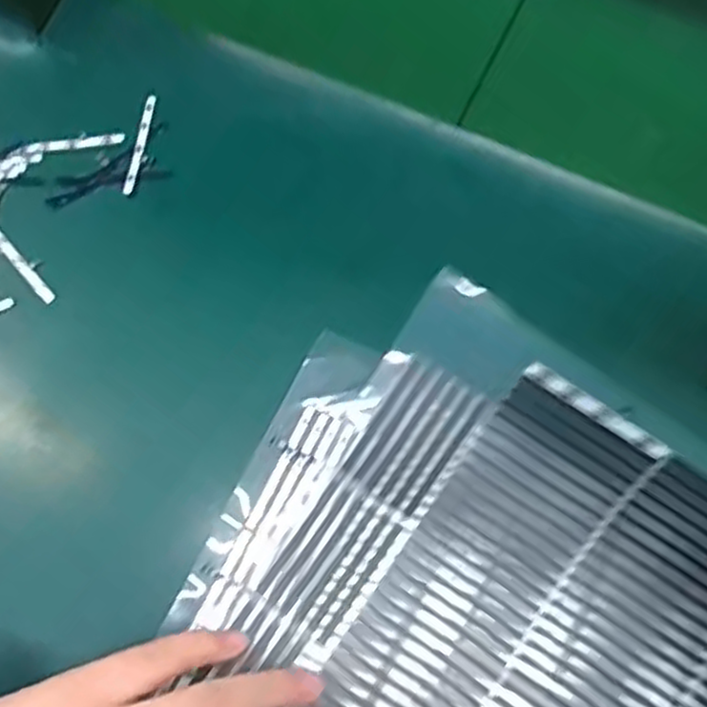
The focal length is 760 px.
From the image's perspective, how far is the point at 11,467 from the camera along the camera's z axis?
32.4 cm

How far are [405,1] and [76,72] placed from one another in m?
0.192

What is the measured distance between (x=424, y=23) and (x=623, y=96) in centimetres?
11.8

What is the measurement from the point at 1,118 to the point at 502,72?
26.9cm

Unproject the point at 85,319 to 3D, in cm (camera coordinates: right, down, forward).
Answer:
(-12.7, -1.6, 35.2)

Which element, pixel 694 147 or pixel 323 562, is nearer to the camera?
pixel 323 562

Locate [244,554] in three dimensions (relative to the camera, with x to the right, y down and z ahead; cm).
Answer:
(-4.7, 8.6, 31.5)

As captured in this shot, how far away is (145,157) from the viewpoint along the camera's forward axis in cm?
38.7

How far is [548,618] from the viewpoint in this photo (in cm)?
31.0

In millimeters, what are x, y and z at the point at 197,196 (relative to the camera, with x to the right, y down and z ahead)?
(-78, -78, 380)

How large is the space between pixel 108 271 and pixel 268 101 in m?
0.121

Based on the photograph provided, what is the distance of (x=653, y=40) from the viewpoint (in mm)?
444

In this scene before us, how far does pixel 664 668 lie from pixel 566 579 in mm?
51

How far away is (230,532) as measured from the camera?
0.319 m

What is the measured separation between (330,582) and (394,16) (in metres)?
0.321

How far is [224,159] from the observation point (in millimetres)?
386

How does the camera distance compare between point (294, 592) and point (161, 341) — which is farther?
point (161, 341)

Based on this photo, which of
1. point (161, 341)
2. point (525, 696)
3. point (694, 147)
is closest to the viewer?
point (525, 696)

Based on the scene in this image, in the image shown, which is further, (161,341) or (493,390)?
(161,341)

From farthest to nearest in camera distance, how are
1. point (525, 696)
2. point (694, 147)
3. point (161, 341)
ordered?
point (694, 147), point (161, 341), point (525, 696)

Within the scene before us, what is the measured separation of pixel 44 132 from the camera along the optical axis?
0.392 m

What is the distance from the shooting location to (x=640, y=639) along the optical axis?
0.310 meters

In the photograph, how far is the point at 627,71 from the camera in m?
0.437
